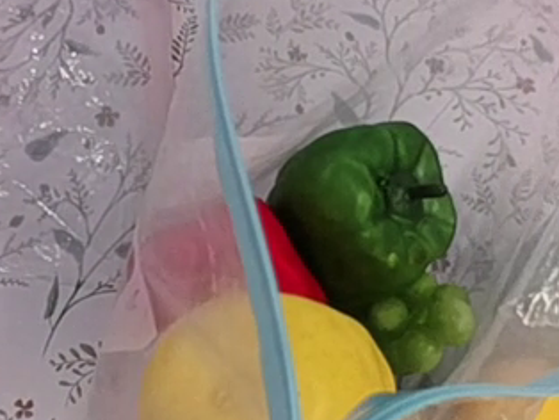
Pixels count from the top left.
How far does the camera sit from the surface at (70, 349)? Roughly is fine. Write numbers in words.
thirty-two centimetres
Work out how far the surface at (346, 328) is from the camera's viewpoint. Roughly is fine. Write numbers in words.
eighteen centimetres
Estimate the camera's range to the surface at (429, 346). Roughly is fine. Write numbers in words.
twenty-four centimetres
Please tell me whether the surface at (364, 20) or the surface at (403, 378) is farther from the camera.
the surface at (364, 20)
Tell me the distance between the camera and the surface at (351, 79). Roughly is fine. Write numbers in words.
forty-three centimetres
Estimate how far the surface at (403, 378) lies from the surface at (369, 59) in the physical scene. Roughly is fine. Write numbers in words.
twenty-seven centimetres
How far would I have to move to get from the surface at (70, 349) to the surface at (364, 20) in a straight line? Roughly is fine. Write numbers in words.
thirty-three centimetres
